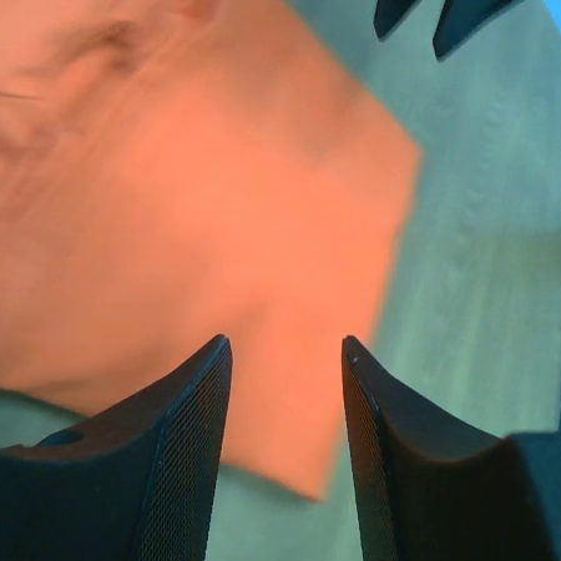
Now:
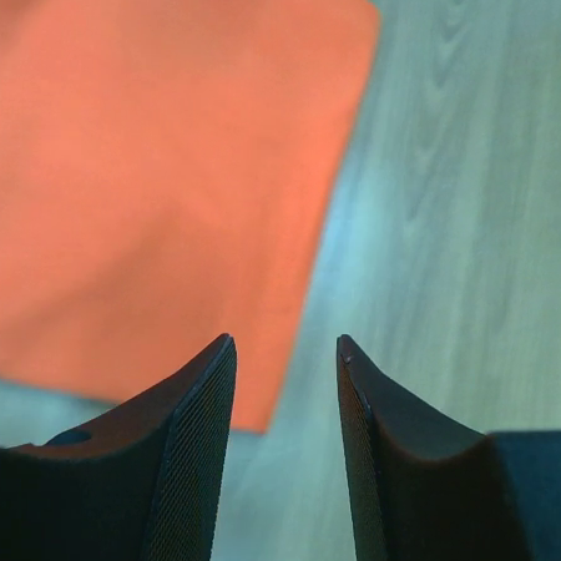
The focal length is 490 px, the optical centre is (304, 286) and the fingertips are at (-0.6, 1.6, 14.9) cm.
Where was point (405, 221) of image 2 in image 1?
[425, 376]
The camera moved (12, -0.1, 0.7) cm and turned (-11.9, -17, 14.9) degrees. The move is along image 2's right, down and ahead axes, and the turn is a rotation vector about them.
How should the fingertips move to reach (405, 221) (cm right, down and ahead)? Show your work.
Same point in image 1: (425, 376)
Lens distortion: small
With the camera's turn undone = (425, 376) rotated by (11.9, 17, -14.9) degrees = (602, 220)
Disparity in x = 602 − 405 = 197 px
Pixels from centre = 602 − 304 = 298 px
Depth = (focal length × move right − pixels from centre × move ahead) ÷ disparity = (490 × 12 − 298 × 0.7) ÷ 197 = (5880 − 208.6) ÷ 197 = 5671.4 ÷ 197 = 28.8 cm
Right of the camera = (x − centre x) × depth ÷ focal length = (405 − 304) × 28.8 ÷ 490 = 5.9 cm
Down from the camera = (y − centre y) × depth ÷ focal length = (221 − 286) × 28.8 ÷ 490 = -3.8 cm
From the fingertips = (right, down, depth) − fingertips = (5.9, -3.8, 28.8) − (-0.6, 1.6, 14.9) = (6.5, -5.4, 13.9) cm
Would the fingertips close on that exact spot? no
